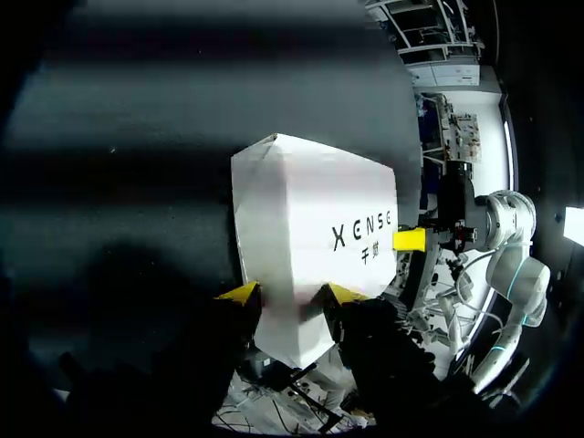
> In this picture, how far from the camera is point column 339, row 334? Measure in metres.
0.071
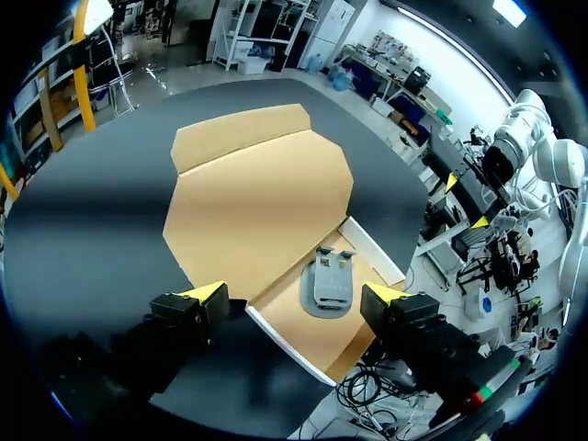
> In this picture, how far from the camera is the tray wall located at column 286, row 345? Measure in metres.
0.165
